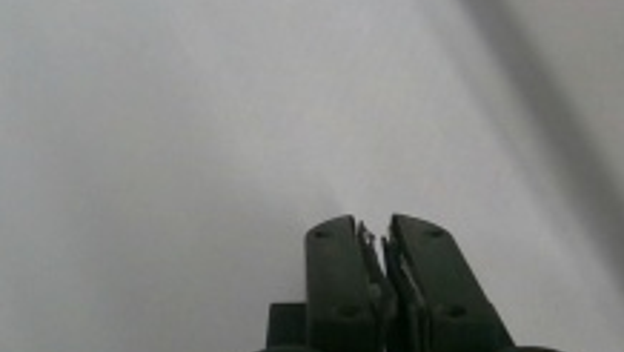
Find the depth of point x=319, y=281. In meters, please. Depth: 0.088 m.
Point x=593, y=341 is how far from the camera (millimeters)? 127 mm.
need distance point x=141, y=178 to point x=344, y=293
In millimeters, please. Straight line: 77 mm.
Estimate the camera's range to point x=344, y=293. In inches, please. Somewhere near 3.3 in.
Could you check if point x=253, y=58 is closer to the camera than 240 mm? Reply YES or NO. YES.
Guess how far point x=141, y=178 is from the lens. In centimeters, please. 14.5 cm from the camera.
